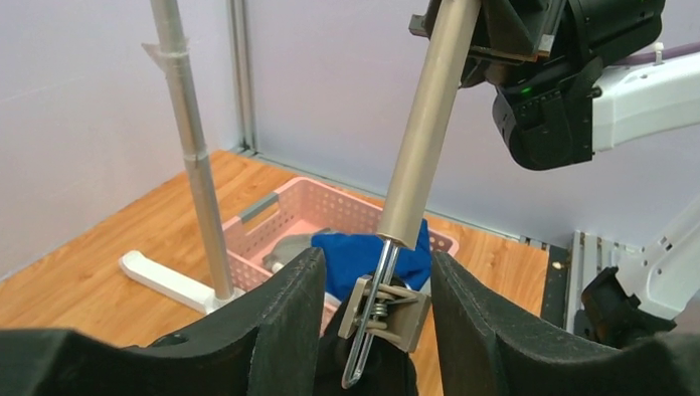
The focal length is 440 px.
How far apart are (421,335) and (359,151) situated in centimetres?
45.4

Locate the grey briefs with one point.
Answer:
(288, 254)

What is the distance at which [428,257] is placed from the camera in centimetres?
58.7

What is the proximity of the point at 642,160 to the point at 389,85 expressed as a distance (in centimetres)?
45.2

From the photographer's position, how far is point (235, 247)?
0.645 m

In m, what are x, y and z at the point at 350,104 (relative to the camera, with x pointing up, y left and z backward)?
(0.188, -0.002, -0.876)

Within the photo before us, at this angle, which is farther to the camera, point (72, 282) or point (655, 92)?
point (72, 282)

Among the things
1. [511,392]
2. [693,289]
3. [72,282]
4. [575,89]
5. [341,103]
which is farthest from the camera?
[341,103]

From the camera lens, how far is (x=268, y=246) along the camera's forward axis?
0.707 m

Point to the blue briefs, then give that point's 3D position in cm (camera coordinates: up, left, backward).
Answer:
[362,254], at (-7.5, -1.7, -57.2)

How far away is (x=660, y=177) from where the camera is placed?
68.2 centimetres

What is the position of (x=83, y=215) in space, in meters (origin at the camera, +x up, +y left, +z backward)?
(-0.028, 0.423, -0.711)

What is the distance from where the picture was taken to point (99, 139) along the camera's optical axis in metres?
0.697

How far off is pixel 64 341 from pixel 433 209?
35.39 inches

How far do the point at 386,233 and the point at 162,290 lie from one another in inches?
21.81

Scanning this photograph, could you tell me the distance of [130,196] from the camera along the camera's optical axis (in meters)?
0.783

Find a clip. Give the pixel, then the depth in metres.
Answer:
[388,315], 0.151 metres

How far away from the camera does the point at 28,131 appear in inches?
23.65

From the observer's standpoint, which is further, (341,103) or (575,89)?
(341,103)

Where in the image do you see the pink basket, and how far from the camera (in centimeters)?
(261, 219), 67.9 centimeters

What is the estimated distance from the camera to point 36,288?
613 millimetres
